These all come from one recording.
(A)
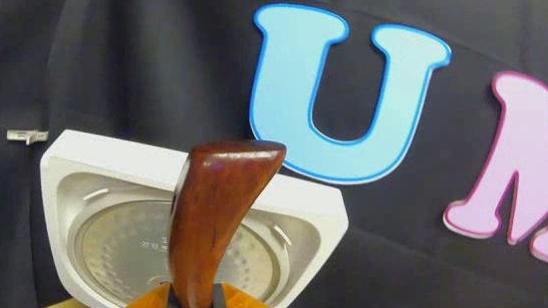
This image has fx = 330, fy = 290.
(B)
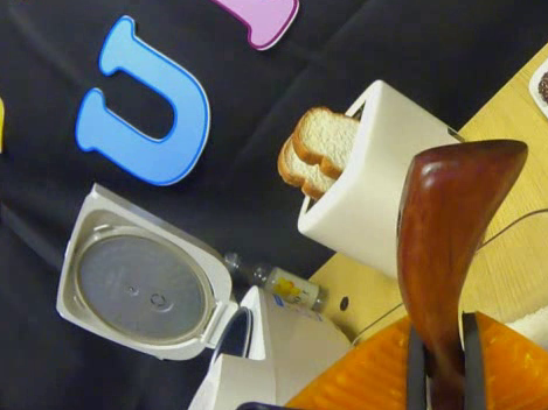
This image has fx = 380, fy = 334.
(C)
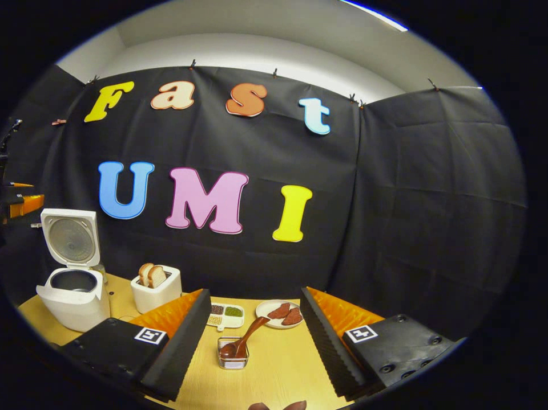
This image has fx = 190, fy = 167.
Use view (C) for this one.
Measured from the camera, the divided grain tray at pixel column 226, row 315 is 54.8 cm away.
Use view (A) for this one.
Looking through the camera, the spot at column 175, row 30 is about 55.5 cm away.
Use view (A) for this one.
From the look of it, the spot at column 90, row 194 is 20.5 cm from the camera.
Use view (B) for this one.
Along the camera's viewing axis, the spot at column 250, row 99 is 66.8 cm out.
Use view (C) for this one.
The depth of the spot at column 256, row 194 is 83.9 cm.
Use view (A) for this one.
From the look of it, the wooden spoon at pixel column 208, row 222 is 9.7 cm from the camera.
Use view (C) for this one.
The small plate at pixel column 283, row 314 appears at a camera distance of 58.9 cm.
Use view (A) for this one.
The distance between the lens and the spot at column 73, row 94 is 59.4 cm.
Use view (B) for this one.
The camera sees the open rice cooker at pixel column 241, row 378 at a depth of 24.7 cm.
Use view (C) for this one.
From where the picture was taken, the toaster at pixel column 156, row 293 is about 42.4 cm away.
